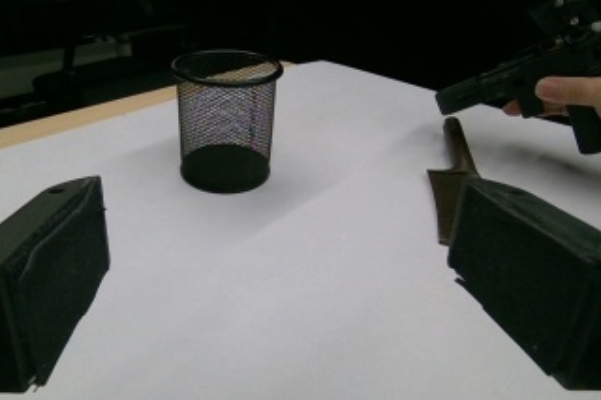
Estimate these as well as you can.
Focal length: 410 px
**Question:** From the camera's view, does putting your hand on the left side of the handle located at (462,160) and pushing move the handle toward the cup?
**Answer:** no

**Question:** If something is placed just left of the handle in the picture, is it on the side of the handle that faces the cup?
**Answer:** yes

**Question:** Counting pixel rows from the top of the image, which of the handle or the cup has the lower row index?
**Answer:** the cup

